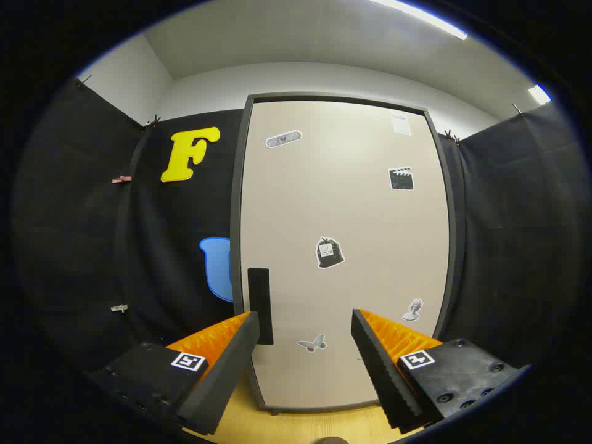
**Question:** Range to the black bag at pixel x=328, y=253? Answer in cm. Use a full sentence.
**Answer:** The estimated depth of the black bag at pixel x=328, y=253 from the camera is 27.8cm.

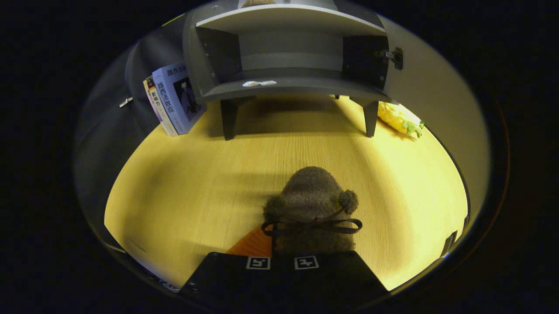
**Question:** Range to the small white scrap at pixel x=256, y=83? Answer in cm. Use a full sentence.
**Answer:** The estimated depth of the small white scrap at pixel x=256, y=83 from the camera is 21.1cm.

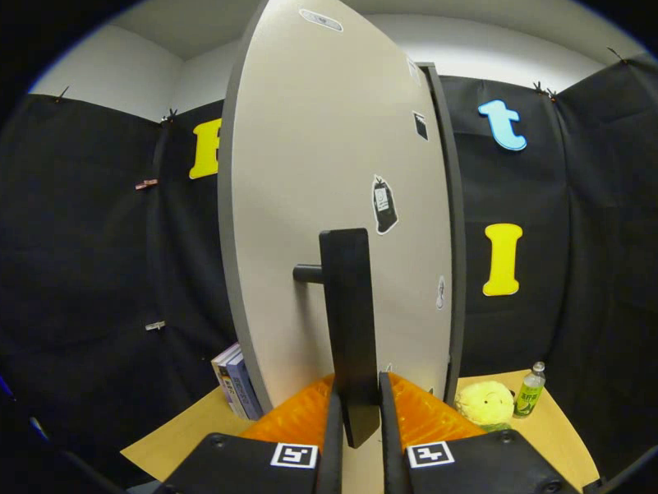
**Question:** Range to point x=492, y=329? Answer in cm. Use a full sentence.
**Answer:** The estimated depth of point x=492, y=329 from the camera is 89.9cm.

